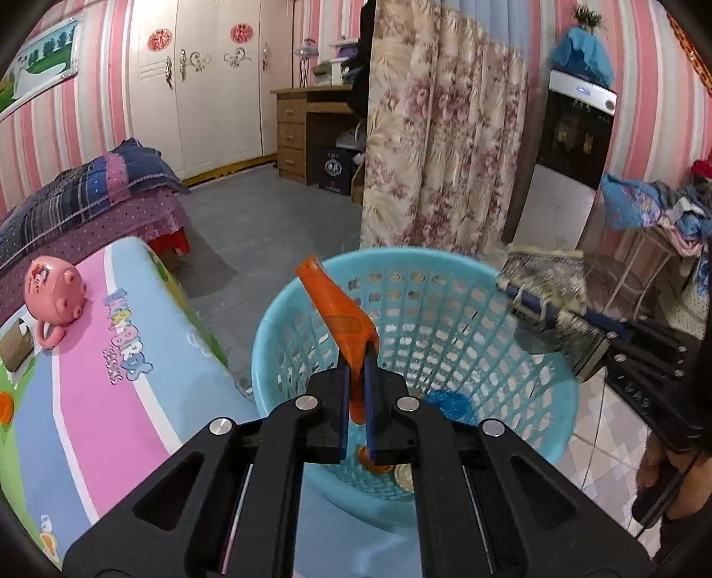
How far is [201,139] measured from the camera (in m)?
1.850

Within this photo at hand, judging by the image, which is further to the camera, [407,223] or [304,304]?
[407,223]

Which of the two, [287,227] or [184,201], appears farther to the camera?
[184,201]

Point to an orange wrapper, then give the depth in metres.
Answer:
(336, 311), 0.107 metres

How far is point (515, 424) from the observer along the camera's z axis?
0.200m

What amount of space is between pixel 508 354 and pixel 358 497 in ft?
0.710

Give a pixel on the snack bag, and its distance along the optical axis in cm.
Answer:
(547, 289), 16.8 cm

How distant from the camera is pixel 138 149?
1001 millimetres

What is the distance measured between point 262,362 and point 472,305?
0.221 m

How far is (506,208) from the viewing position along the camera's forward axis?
1106 mm

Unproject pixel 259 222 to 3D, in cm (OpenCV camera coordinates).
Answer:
(-53.7, -34.0, 144.7)

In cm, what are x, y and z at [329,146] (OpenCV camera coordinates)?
(-18.5, -95.5, 176.1)

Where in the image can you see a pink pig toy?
(53,293)

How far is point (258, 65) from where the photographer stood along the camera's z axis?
1806 millimetres

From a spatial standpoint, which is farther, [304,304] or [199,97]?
[199,97]

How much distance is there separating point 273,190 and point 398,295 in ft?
5.933

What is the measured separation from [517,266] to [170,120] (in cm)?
246.8

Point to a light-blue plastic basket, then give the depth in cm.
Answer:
(453,320), 30.2 cm

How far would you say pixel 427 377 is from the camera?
0.357 meters

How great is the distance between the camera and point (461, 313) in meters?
0.292

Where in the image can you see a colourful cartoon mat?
[111, 378]

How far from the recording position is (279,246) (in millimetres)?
1254
